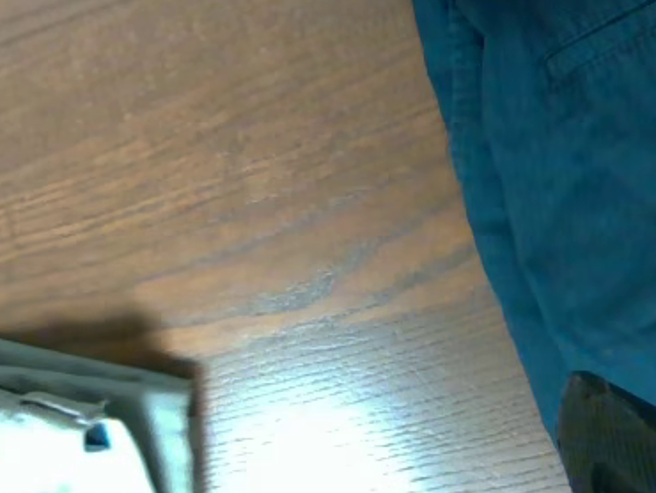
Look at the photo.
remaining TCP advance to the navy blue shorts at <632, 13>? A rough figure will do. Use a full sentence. The along-axis distance from the fingertips to the navy blue shorts at <632, 13> works out to 17cm.
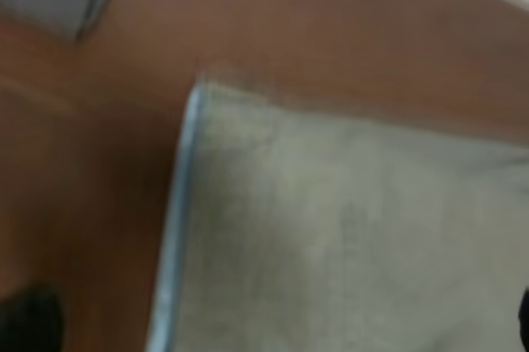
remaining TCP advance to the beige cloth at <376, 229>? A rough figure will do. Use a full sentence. The along-axis distance from the fingertips to the beige cloth at <376, 229> works out to 22cm.
